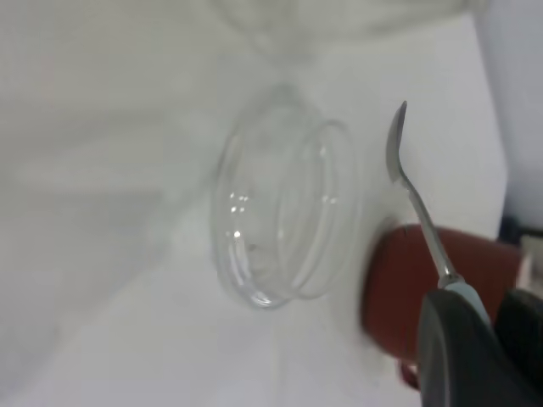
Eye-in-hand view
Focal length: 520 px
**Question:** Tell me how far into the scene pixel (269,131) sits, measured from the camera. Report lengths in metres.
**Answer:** Somewhere near 0.207 metres.

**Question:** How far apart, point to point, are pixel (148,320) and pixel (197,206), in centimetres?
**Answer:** It's about 4.1 centimetres.

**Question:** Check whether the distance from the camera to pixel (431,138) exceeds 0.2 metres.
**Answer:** yes

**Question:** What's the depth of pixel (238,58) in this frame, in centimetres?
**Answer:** 18.4 centimetres from the camera.

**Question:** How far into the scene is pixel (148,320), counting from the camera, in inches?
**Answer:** I'd say 6.6 inches.

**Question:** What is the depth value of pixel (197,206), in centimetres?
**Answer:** Maybe 17.8 centimetres.

